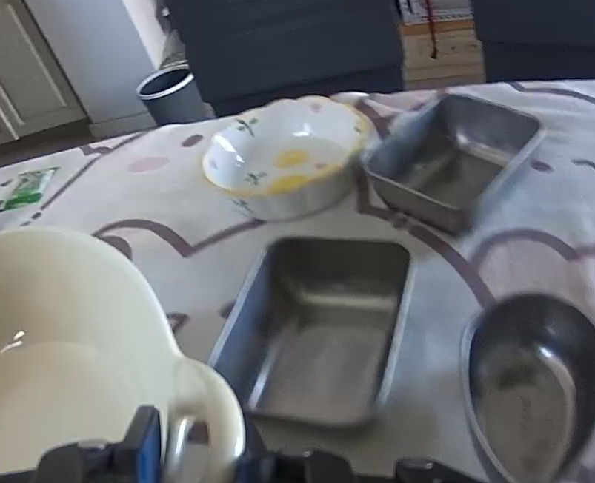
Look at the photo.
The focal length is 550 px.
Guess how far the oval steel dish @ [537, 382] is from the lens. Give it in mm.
304 mm
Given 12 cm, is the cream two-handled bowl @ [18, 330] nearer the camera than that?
no
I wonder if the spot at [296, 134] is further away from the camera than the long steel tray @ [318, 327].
yes
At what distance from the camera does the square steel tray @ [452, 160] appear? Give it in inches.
19 in
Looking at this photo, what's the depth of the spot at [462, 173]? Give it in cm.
46 cm
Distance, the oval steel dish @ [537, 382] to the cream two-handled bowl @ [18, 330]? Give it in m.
0.28 m
